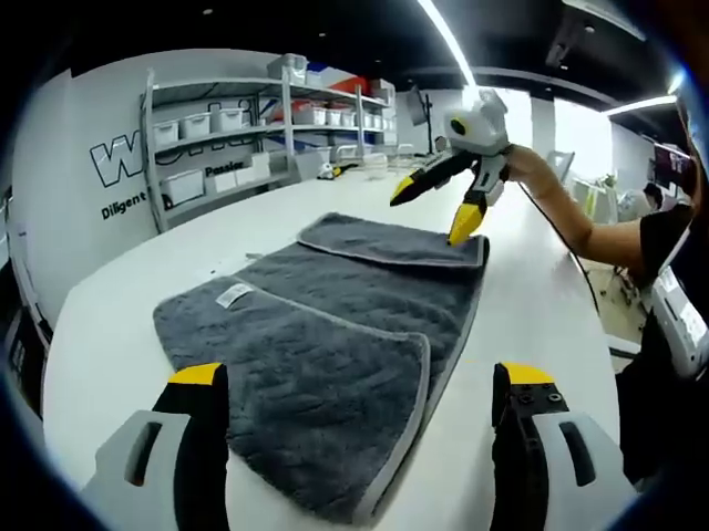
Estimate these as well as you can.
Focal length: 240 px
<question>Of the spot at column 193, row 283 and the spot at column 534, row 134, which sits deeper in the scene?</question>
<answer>spot at column 534, row 134</answer>
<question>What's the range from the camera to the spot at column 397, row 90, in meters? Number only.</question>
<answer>4.66</answer>
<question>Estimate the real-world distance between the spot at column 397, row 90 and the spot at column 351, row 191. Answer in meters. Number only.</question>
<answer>5.69</answer>
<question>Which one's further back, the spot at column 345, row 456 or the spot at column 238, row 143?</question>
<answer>spot at column 238, row 143</answer>
